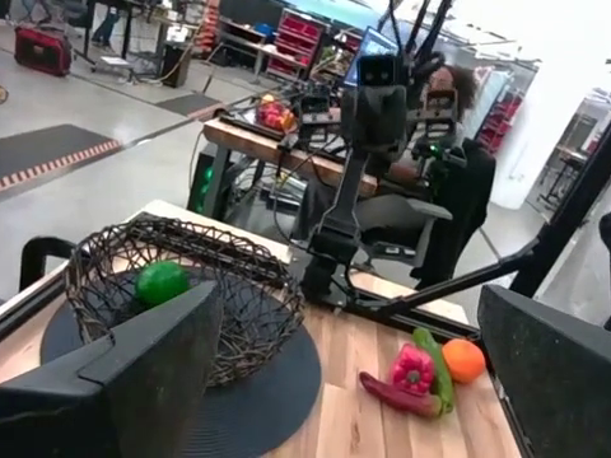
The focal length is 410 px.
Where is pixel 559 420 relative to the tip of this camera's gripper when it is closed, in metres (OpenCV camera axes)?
(0.033, 0.016, -0.035)

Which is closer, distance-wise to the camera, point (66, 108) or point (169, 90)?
point (66, 108)

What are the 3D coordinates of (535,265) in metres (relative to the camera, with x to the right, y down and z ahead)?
(0.415, 0.065, 0.723)

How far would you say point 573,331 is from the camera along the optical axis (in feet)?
0.243

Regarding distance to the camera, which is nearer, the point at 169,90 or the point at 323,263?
the point at 323,263

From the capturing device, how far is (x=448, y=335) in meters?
0.818

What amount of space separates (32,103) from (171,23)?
2.278 m

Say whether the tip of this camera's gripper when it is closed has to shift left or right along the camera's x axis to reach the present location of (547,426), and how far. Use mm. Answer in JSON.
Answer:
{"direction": "right", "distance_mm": 33}

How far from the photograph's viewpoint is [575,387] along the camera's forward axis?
0.070m

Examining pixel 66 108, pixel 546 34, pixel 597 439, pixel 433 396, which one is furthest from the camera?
pixel 546 34

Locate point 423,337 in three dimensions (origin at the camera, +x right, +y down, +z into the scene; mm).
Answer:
(215, 198, 739)

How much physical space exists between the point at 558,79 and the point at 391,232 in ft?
13.199

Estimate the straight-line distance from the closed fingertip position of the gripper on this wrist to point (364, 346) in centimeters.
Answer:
65.3

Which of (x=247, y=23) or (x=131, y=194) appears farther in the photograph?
(x=247, y=23)

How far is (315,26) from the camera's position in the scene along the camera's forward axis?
5.070 meters

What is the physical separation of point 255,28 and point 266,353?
5.494m

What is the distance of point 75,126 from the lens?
355.9 cm

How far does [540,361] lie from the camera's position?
79 millimetres

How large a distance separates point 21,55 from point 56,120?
1.701 metres

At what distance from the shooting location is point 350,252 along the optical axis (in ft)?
2.498

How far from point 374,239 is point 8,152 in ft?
8.357

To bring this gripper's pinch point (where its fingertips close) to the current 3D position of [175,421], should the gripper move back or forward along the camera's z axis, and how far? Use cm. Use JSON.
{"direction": "back", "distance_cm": 2.9}

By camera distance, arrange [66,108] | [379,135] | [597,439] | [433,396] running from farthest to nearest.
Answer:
1. [66,108]
2. [433,396]
3. [379,135]
4. [597,439]

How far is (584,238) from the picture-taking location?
3.080 metres

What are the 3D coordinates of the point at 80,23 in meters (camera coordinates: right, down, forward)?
(-2.683, -2.459, 5.009)

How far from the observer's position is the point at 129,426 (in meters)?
0.065

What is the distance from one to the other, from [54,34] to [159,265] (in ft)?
17.080
